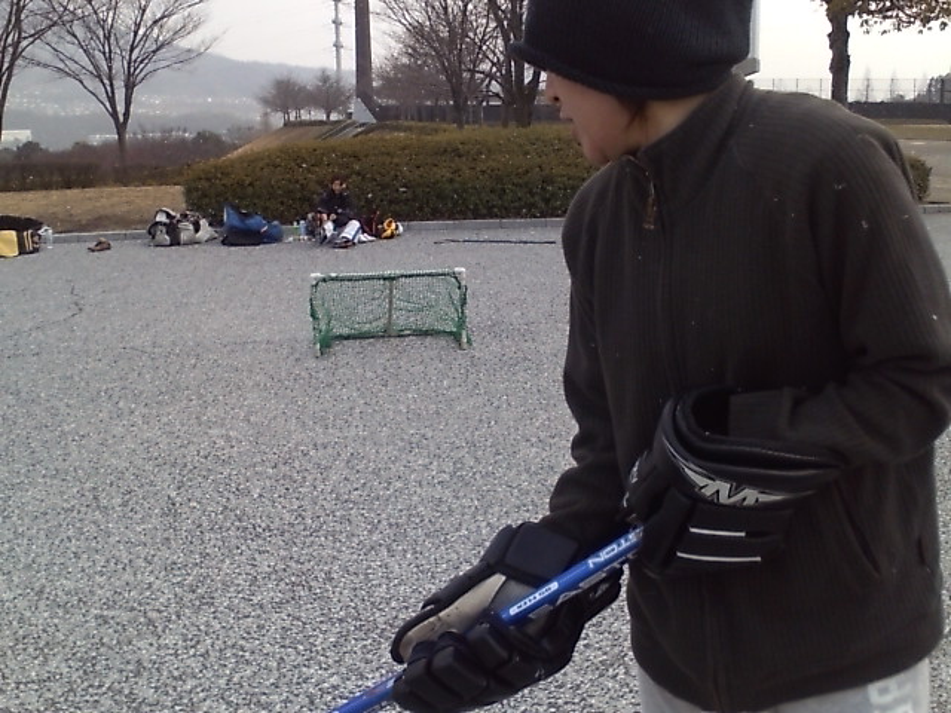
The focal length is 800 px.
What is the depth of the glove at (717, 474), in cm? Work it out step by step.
Endpoints: (731, 405), (635, 558)
Actual span ≈ 17.8 cm
Apparent span = √((731 - 635)² + (558 - 405)²) = 181 px
Distance from the camera = focal length · actual span / apparent span = 800 · 17.8 / 181 = 78.7 cm
